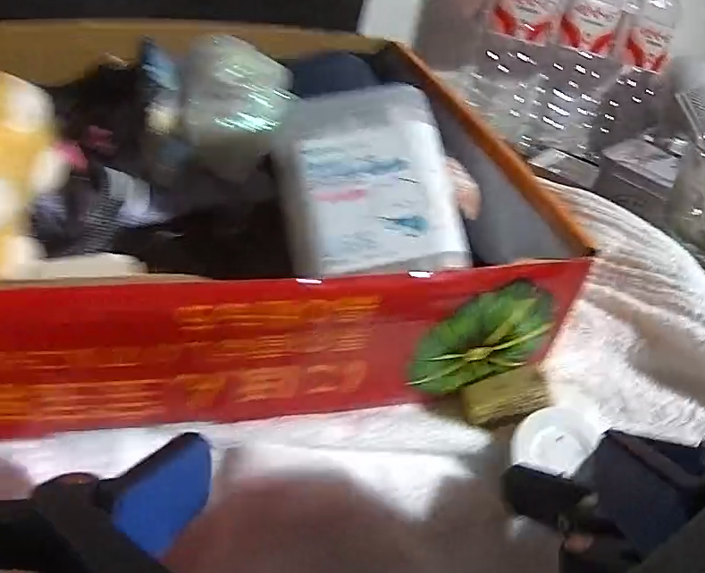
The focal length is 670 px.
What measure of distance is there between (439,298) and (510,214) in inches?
3.07

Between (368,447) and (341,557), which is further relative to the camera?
(368,447)

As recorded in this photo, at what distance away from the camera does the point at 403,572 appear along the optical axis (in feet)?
0.595

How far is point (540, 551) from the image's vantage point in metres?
0.196

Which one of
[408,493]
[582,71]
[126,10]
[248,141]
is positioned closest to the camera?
[408,493]

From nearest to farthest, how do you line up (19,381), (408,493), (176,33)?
(19,381), (408,493), (176,33)

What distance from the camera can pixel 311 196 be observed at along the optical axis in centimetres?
24.0

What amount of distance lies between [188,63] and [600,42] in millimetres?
370

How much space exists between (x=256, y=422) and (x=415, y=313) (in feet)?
0.215

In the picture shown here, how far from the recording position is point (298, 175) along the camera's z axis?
0.799ft

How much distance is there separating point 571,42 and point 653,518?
0.476 m

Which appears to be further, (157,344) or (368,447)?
(368,447)

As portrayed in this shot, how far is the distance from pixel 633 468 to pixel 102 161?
0.797 ft

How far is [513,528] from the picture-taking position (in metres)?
0.202

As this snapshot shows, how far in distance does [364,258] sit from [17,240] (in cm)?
12.1

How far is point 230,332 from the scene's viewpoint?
7.46 inches

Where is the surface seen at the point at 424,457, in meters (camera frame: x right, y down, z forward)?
(0.024, 0.058, 0.223)

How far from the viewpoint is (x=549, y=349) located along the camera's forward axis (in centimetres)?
24.9

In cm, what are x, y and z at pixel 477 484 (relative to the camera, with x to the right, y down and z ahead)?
(4.1, 6.7, 21.6)

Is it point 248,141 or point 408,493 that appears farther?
point 248,141

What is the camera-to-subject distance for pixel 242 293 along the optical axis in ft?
0.595

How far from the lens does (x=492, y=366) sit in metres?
0.243

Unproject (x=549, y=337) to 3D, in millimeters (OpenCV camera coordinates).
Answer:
(73, 19, 242)
